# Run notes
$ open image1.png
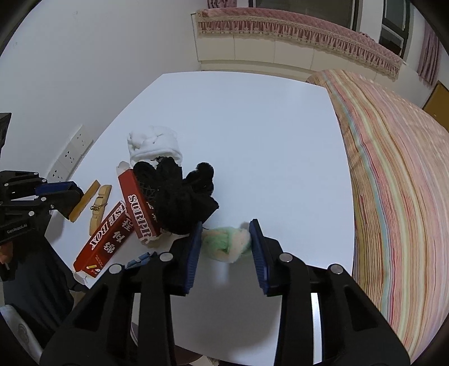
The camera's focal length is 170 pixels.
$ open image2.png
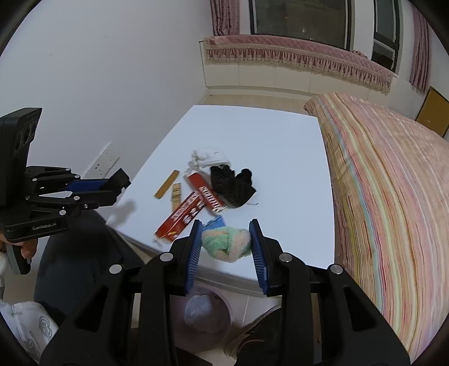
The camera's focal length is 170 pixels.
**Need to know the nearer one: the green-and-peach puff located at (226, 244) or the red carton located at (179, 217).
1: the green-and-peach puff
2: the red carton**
1: the green-and-peach puff

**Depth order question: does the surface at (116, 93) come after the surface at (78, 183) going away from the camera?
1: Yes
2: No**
1: Yes

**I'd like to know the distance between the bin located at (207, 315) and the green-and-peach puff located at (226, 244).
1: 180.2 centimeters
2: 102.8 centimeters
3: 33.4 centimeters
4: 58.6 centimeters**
4: 58.6 centimeters

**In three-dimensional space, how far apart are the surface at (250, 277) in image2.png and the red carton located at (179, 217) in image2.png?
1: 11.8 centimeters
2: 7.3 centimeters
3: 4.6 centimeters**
1: 11.8 centimeters

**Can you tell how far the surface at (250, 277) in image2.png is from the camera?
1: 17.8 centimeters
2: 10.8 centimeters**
1: 17.8 centimeters

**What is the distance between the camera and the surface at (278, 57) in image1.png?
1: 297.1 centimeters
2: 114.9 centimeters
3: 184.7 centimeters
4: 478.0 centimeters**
2: 114.9 centimeters

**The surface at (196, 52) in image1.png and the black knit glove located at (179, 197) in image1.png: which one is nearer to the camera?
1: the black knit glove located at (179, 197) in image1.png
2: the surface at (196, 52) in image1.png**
1: the black knit glove located at (179, 197) in image1.png

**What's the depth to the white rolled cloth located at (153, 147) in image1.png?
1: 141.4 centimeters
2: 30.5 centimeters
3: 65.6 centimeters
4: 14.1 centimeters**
4: 14.1 centimeters

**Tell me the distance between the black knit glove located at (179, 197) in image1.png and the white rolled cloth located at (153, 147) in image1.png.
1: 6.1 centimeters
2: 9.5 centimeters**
1: 6.1 centimeters

